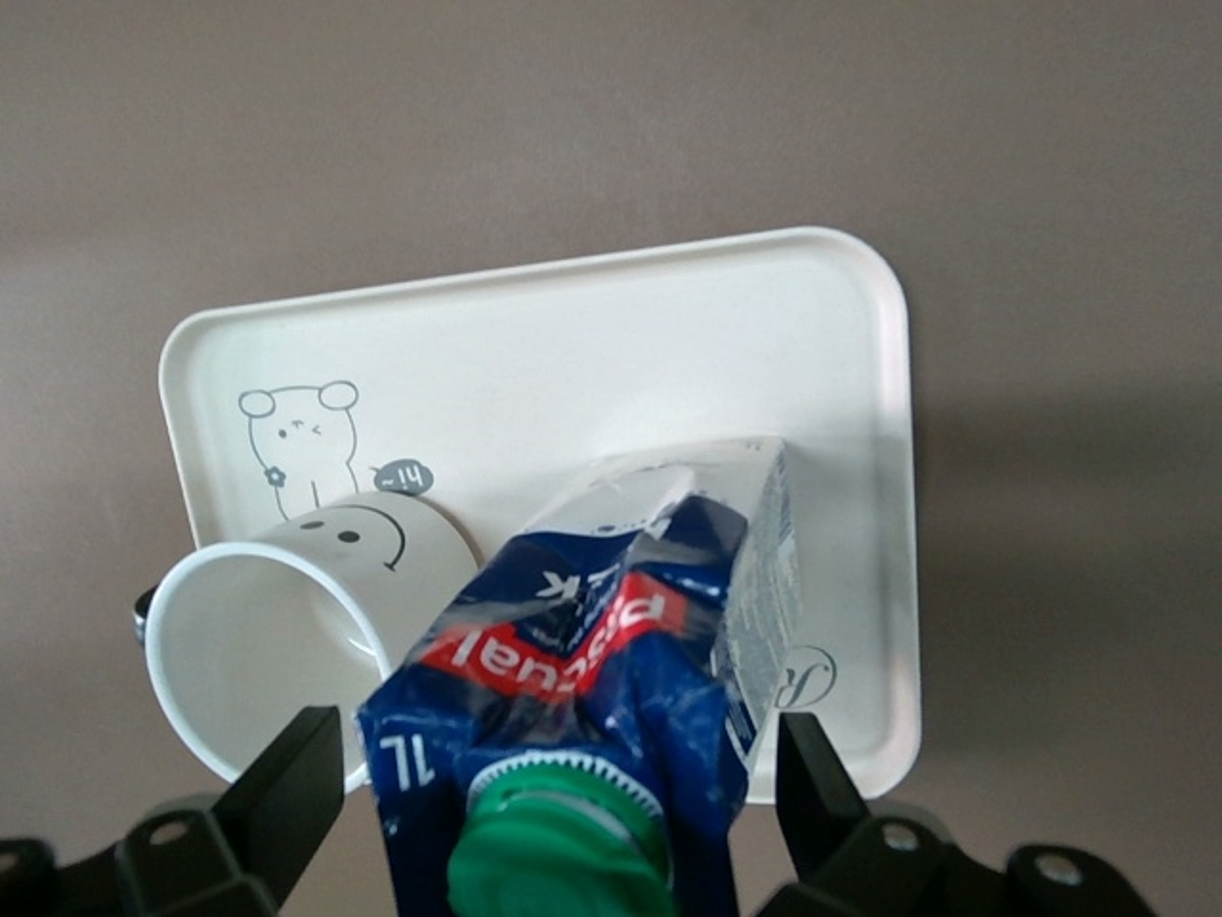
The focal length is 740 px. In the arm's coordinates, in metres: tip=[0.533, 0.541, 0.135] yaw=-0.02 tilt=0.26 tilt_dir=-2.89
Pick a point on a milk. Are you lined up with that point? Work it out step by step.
Milk: at (590, 631)
Going straight down, the gripper lands at: (567, 730)
Gap right in the picture ≈ 0.012 m
Gap up in the picture ≈ 0.034 m
Picture right, in the arm's axes = (cos(yaw), sin(yaw)) = (cos(-0.02), sin(-0.02)) = (1.000, -0.020)
Picture up, in the arm's axes = (-sin(yaw), cos(yaw)) = (0.020, 1.000)
Move = gap right * picture right + gap up * picture up = 0.012 * (1.000, -0.020) + 0.034 * (0.020, 1.000) = (0.013, 0.034) m
Goal = tip + move = (0.533, 0.541) + (0.013, 0.034) = (0.546, 0.575) m
Length of the move = sqrt(0.013^2 + 0.034^2) = 0.036 m
Lined up (within 0.02 m)? 0.036 >= 0.02, so no
